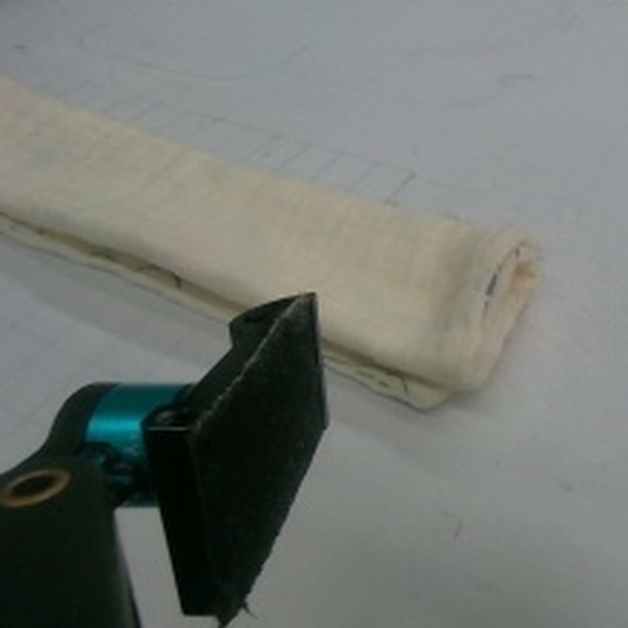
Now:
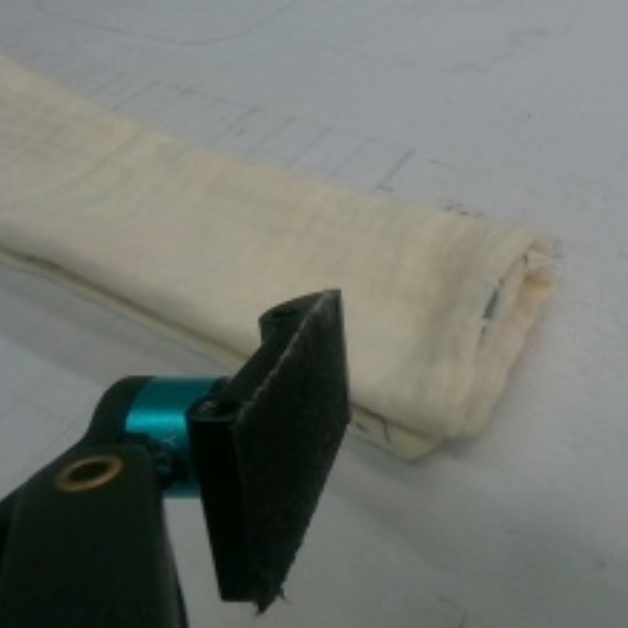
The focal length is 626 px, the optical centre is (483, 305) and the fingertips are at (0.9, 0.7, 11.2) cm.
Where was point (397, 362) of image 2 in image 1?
[417, 334]
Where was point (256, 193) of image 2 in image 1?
[291, 202]
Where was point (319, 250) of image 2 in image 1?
[347, 248]
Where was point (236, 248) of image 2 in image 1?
[278, 245]
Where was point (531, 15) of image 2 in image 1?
[517, 62]
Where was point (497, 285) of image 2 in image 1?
[496, 270]
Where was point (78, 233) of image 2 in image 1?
[145, 230]
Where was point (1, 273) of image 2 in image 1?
[65, 266]
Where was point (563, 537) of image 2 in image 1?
[542, 467]
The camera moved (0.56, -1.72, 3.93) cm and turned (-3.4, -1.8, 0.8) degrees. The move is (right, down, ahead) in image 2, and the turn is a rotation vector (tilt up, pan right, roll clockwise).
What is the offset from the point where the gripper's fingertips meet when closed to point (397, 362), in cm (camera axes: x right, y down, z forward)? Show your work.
In image 1: (417, 334)
Lens distortion: small
Corrected for the turn = (417, 334) rotated by (3.4, 1.8, -0.8) degrees = (437, 298)
Shift in y = 298 - 362 = -64 px
Pixels from centre = 298 - 305 = -7 px
Depth = (focal length * move down - pixels from centre * move ahead) / shift = (626 * (-1.72) - (-7) * 3.93) / (-64) = (-1076.72 - (-27.51)) / (-64) = -1049.21 / (-64) = 16.4 cm
Right of the camera = (x - centre x) * depth / focal length = (397 - 483) * 16.4 / 626 = -2.3 cm
Down from the camera = (y - centre y) * depth / focal length = (362 - 305) * 16.4 / 626 = 1.5 cm
From the fingertips = (right, down, depth) - fingertips = (-2.3, 1.5, 16.4) - (0.9, 0.7, 11.2) = (-3.2, 0.8, 5.2) cm
Between the fingers? no
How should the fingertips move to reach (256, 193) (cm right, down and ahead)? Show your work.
In image 1: (291, 202)
Lens distortion: small
Corrected for the turn = (291, 202) rotated by (3.4, 1.8, -0.8) degrees = (309, 167)
Shift in x = 309 - 256 = 53 px
Pixels from centre = 309 - 483 = -174 px
Depth = (focal length * move right - pixels from centre * move ahead) / shift = (626 * 0.56 - (-174) * 3.93) / 53 = (350.56 - (-683.82)) / 53 = 1034.38 / 53 = 19.5 cm
Right of the camera = (x - centre x) * depth / focal length = (256 - 483) * 19.5 / 626 = -7.1 cm
Down from the camera = (y - centre y) * depth / focal length = (193 - 305) * 19.5 / 626 = -3.5 cm
From the fingertips = (right, down, depth) - fingertips = (-7.1, -3.5, 19.5) - (0.9, 0.7, 11.2) = (-8.0, -4.2, 8.3) cm
Between the fingers? no
